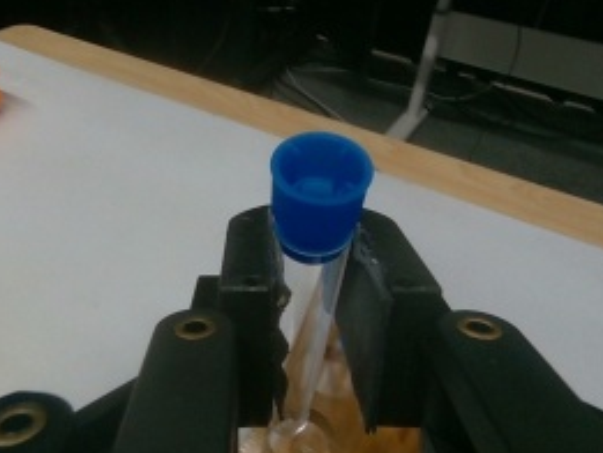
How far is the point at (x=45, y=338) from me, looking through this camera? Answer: 28.3 centimeters
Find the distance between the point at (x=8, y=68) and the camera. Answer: 53.2 centimeters
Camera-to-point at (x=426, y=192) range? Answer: 43.5 centimeters
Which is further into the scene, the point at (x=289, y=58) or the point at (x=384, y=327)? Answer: the point at (x=289, y=58)
